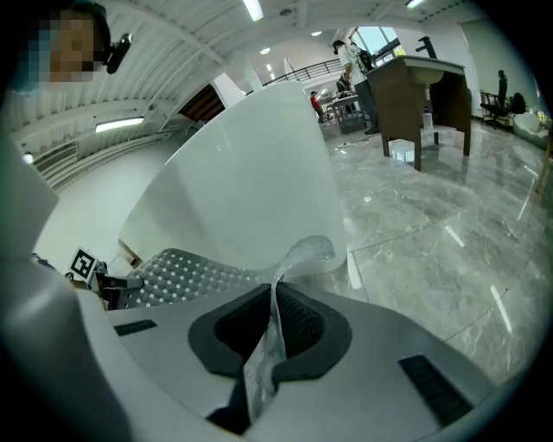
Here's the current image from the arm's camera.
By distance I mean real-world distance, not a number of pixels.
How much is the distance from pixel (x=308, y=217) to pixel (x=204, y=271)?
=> 35.8 cm
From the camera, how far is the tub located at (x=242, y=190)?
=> 30.7 cm
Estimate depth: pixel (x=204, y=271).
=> 37.1 cm
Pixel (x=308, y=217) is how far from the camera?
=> 33.9 cm
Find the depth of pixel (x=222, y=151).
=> 25.1 cm
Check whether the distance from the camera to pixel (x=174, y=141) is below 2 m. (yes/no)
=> No
